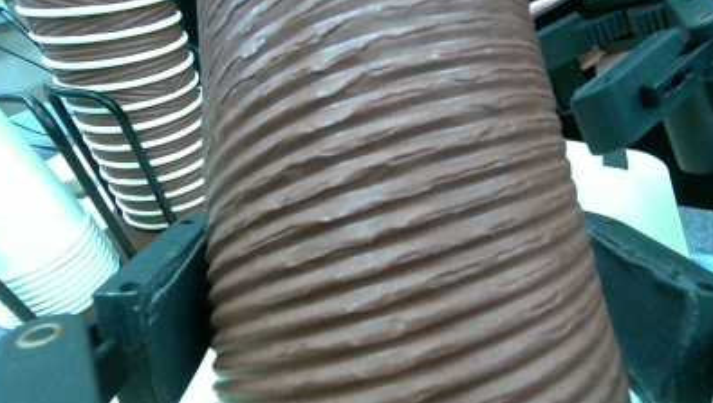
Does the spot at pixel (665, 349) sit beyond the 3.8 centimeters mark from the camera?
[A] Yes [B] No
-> A
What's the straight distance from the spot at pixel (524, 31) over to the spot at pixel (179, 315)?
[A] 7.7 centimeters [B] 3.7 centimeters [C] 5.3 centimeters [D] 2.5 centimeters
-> A
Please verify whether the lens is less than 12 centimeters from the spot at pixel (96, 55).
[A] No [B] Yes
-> A
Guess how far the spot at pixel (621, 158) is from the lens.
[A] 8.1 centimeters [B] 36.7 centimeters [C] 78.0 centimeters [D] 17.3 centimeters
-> B
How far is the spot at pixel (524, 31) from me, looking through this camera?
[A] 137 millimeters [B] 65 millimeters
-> B
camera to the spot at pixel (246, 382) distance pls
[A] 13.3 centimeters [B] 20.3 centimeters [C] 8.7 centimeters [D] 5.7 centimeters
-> D
